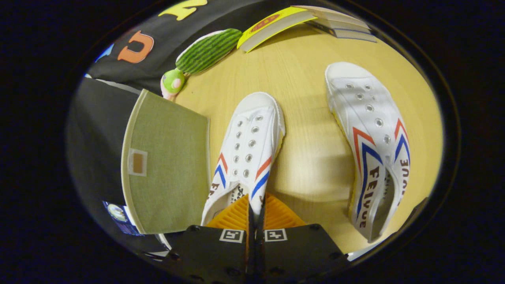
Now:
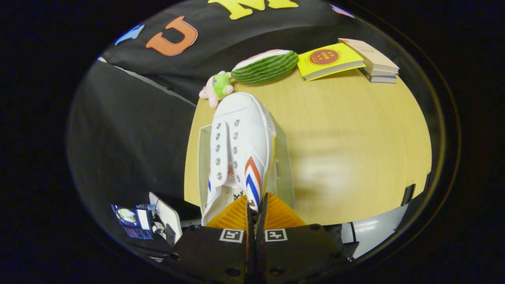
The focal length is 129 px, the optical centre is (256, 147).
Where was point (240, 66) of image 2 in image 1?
[178, 57]
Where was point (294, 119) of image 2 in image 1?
[220, 99]
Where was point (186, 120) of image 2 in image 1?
hidden
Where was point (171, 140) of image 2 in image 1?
hidden
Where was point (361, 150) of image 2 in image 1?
[315, 130]
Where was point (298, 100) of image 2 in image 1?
[230, 76]
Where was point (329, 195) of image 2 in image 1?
hidden
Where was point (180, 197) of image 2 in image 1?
hidden
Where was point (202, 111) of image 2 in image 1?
hidden
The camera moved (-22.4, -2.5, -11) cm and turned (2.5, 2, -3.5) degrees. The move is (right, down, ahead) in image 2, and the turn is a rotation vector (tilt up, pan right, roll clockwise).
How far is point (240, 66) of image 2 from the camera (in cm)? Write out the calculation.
Match in image 1: (178, 57)
Lens distortion: too large to triangulate
Depth by eye ≈ 42.5 cm
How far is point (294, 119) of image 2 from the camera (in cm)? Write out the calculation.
Match in image 1: (220, 99)
Lens distortion: too large to triangulate
Depth by eye ≈ 41.3 cm
